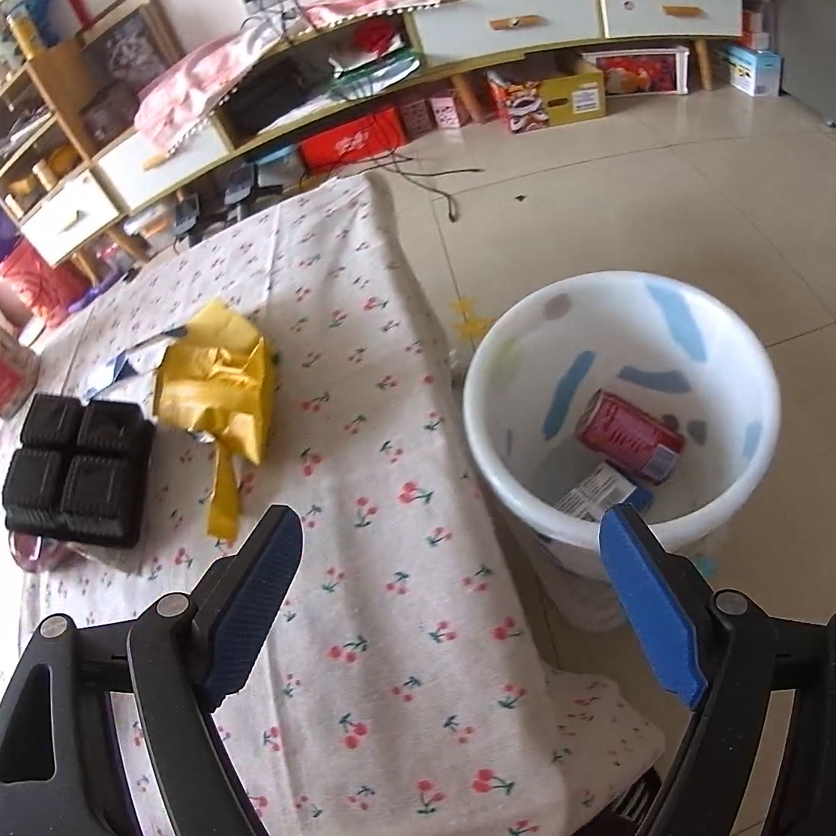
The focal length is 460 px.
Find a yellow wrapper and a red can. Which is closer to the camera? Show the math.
Yellow wrapper: pixel (214, 384), depth ≈ 26.2 cm
Red can: pixel (613, 428), depth ≈ 35.4 cm
Depths: 26.2 < 35.4
Closer: yellow wrapper
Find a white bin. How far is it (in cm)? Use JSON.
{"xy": [651, 340], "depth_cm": 32.0}
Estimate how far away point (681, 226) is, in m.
0.747
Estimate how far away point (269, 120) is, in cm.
101.3
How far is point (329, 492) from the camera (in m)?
0.247
